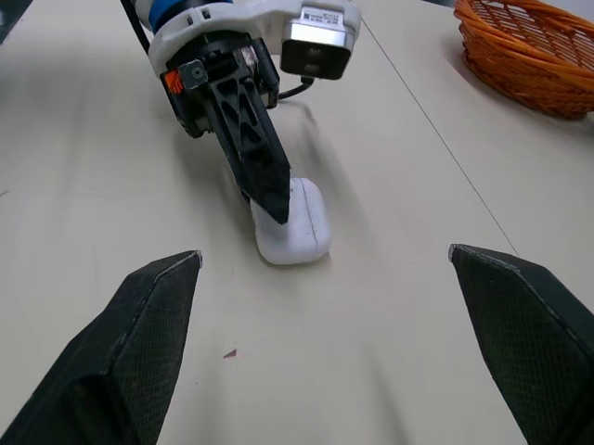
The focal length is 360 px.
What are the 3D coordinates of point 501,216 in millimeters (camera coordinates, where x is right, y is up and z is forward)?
(176, 6, 315)

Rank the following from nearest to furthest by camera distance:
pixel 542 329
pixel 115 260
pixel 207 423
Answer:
pixel 542 329 → pixel 207 423 → pixel 115 260

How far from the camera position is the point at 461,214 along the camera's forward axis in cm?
30.2

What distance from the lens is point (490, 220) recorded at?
0.308 m

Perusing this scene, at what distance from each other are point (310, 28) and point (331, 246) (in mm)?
133

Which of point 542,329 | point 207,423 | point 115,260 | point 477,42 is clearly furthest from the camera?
point 477,42

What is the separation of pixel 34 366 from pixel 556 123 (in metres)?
0.596

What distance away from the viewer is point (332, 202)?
26.7cm

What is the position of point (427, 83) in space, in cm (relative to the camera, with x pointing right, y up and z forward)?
(16.1, 17.7, 45.6)

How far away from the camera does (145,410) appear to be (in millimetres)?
67

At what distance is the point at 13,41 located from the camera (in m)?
0.286

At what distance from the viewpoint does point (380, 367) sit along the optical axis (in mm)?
194

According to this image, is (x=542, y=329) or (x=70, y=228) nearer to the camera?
(x=542, y=329)

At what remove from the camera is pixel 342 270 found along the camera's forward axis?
22.9cm

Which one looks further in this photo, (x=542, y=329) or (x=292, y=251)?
(x=292, y=251)

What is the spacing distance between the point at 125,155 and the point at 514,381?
24.4 cm

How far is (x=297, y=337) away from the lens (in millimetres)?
192

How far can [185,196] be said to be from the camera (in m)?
0.232

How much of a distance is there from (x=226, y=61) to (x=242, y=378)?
6.49 inches

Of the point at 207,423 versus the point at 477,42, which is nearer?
the point at 207,423

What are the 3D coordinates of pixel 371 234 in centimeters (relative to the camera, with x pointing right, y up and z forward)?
(5.1, -0.7, 25.7)

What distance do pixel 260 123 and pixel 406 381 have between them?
16.0 cm

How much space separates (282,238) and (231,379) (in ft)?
0.276
